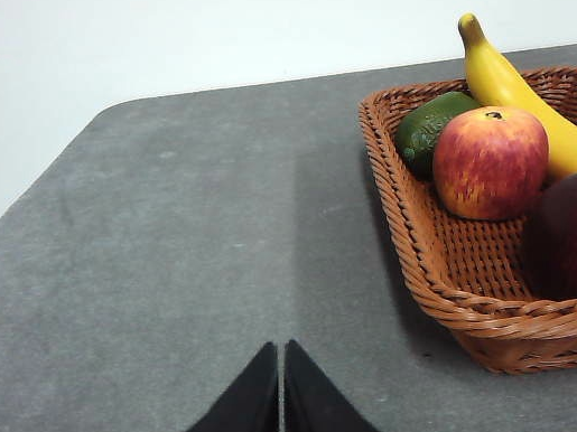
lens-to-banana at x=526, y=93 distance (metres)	0.38
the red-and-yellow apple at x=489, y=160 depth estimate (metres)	0.31
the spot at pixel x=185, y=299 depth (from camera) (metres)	0.33
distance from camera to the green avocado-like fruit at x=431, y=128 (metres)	0.38
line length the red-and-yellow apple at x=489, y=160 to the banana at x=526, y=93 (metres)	0.10
